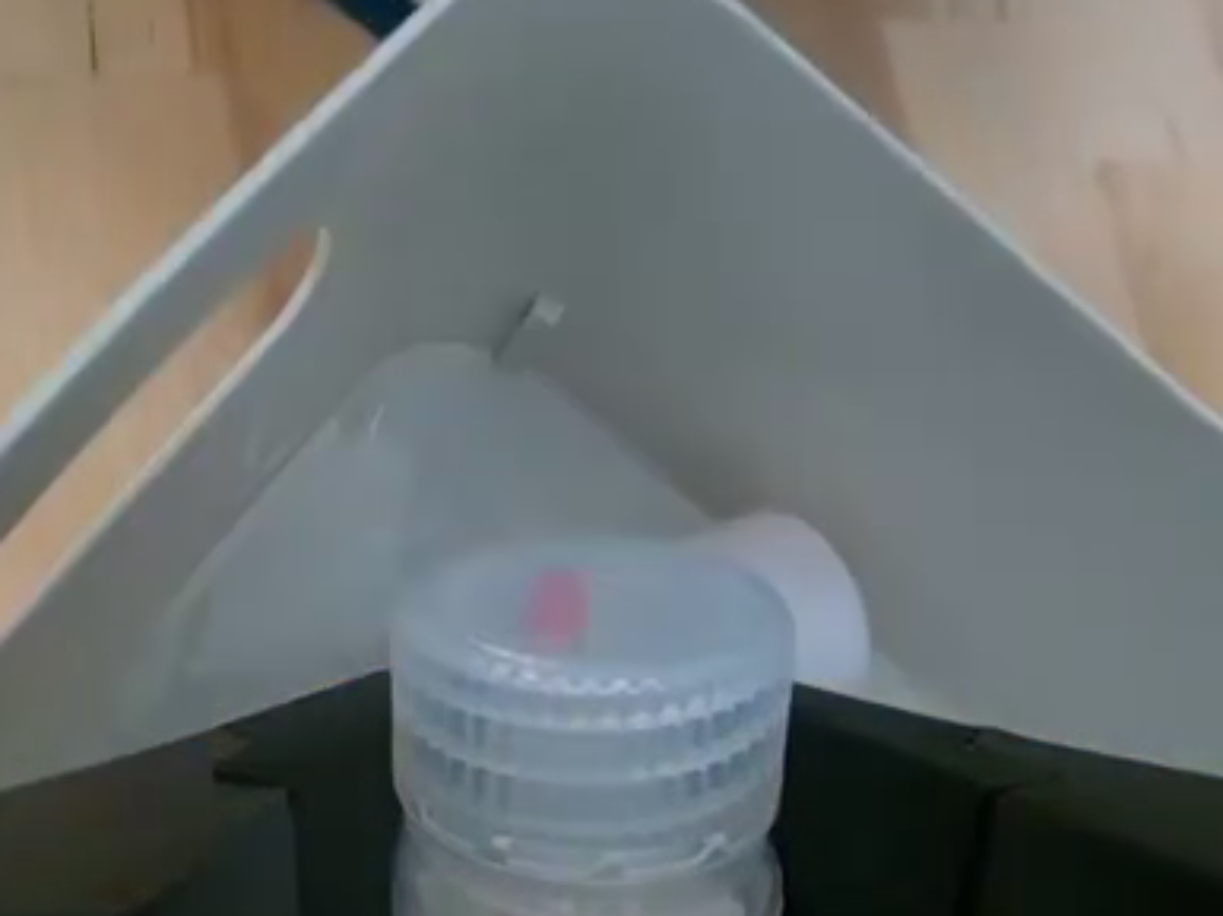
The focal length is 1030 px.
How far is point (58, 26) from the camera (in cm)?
17.4
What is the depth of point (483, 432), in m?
0.176
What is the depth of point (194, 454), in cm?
12.5
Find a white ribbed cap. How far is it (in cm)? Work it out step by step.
Pixel: (587, 651)
Edges: (394, 709), (787, 709)
Size in the image = 787 - 394 = 393 px
Actual size ≈ 3.1 cm
Distance from the camera = focal length · actual size / size in the image = 1030 · 3.1 / 393 = 8.1 cm
